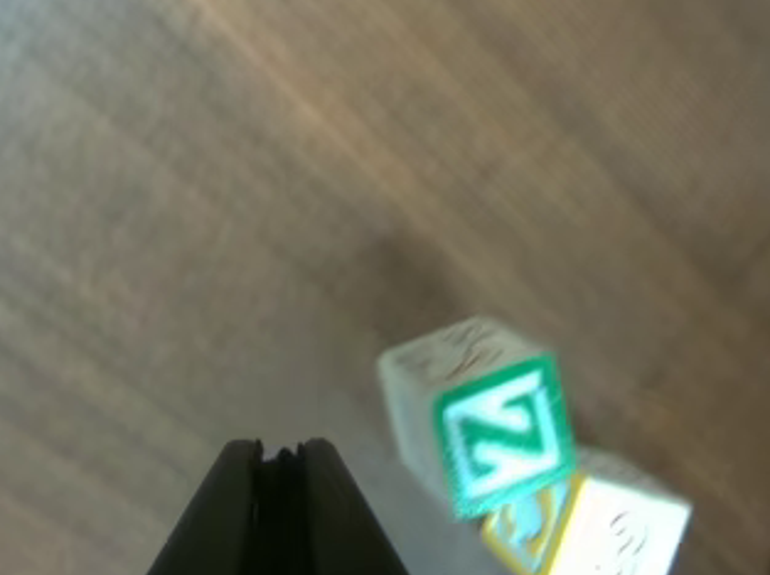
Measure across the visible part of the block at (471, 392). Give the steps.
Real size ~ 4.0 cm
Edges: (448, 327), (509, 499)
Size in pixels = sqrt((509 - 448)**2 + (499 - 327)**2) = 182 px
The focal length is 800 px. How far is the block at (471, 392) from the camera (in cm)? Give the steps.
Depth = focal length * real size / size in pixels = 800 * 4.0 / 182 = 17.6 cm
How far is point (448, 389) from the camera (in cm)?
16.4
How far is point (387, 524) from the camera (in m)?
0.20
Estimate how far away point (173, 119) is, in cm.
17.5
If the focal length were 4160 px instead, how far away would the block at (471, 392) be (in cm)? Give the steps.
Depth = focal length * real size / size in pixels = 4160 * 4.0 / 182 = 91.4 cm
